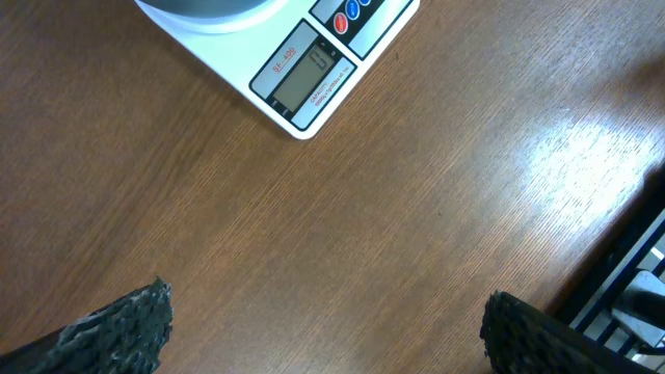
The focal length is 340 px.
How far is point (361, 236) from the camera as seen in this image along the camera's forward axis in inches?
11.17

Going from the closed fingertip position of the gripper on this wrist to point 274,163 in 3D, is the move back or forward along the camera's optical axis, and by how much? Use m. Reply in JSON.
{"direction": "forward", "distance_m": 0.184}

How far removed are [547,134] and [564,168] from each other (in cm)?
3.4

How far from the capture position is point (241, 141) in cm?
27.8

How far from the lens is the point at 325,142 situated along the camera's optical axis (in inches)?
11.05

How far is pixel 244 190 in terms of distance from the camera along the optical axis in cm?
27.9

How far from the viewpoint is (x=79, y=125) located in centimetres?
27.2

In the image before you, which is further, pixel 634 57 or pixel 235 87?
pixel 634 57

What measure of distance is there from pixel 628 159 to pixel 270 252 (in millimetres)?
321

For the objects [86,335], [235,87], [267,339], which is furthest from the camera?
[267,339]

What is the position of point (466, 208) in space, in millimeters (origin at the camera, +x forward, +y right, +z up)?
(287, 113, -18)

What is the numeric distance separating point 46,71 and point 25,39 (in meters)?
0.03

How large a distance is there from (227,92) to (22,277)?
22.6 centimetres

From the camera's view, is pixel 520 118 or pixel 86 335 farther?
pixel 520 118

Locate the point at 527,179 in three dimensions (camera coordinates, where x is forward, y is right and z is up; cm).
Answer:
(28.9, 16.7, 0.7)

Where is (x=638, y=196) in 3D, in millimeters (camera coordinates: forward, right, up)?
(294, 269, -8)

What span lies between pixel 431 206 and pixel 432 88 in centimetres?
9.9

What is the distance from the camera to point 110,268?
0.905 feet

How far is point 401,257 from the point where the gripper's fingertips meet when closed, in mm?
201

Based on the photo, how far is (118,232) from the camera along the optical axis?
0.28 meters

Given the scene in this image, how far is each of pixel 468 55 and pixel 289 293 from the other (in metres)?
0.25

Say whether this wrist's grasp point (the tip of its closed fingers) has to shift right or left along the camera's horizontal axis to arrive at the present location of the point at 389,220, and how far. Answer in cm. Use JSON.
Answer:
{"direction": "right", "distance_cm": 4.8}

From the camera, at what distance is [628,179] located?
0.961 ft

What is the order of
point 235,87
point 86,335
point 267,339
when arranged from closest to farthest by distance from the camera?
point 86,335 < point 235,87 < point 267,339

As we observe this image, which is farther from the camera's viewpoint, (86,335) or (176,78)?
(176,78)

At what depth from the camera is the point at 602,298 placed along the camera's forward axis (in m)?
0.28

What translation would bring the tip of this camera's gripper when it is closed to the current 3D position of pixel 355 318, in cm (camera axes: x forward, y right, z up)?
(19.0, 2.0, -7.7)
